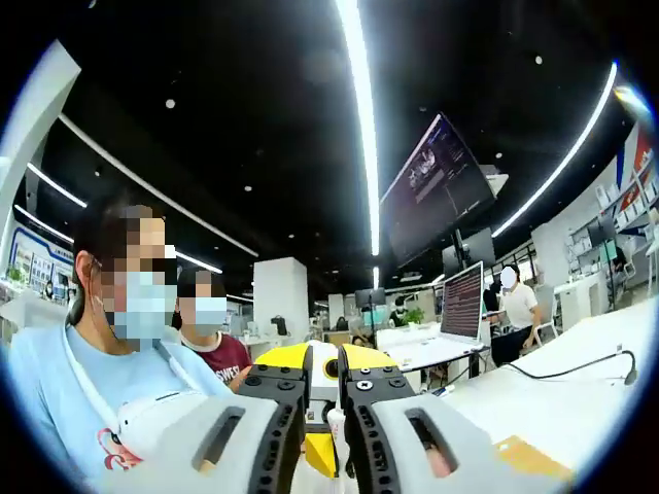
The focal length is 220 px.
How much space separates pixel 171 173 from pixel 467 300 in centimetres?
319.9

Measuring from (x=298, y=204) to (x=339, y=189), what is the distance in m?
0.685

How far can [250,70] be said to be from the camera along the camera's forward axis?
134.2 centimetres

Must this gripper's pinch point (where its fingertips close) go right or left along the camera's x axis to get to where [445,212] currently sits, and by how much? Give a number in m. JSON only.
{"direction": "right", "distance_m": 0.377}

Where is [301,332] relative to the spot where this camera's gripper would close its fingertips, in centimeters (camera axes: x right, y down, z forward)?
(-56.4, 179.4, 426.2)

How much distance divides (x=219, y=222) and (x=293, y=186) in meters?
1.548

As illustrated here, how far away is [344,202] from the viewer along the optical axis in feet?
10.910

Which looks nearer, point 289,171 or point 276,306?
point 289,171

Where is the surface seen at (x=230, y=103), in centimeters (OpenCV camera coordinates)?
(-93.6, -138.8, 161.3)

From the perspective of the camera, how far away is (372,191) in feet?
8.852

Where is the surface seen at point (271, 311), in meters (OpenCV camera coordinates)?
(-1.167, 1.355, 4.323)

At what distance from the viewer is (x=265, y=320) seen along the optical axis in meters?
4.240

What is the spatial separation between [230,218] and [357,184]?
7.007ft

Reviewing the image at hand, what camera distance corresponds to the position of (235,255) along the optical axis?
4695 mm

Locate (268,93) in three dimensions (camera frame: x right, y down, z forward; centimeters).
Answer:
(-54.5, -142.7, 159.6)

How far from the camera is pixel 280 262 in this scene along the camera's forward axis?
15.761ft

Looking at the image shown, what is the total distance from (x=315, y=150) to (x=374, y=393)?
2.567 metres

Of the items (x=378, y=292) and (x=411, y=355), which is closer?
(x=411, y=355)

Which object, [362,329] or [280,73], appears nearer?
[280,73]

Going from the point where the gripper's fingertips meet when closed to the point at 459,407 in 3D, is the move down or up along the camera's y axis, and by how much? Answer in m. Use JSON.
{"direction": "down", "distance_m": 0.310}

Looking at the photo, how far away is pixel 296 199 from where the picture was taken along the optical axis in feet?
10.347

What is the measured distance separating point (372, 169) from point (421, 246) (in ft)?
5.607

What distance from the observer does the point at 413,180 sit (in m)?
0.775

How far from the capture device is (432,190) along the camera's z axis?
2.216ft

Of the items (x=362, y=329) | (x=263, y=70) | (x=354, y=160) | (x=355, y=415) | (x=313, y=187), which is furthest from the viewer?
(x=362, y=329)

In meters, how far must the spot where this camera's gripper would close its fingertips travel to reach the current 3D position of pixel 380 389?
0.065

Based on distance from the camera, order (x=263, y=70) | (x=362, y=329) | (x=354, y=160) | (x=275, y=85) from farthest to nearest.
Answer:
(x=362, y=329)
(x=354, y=160)
(x=275, y=85)
(x=263, y=70)
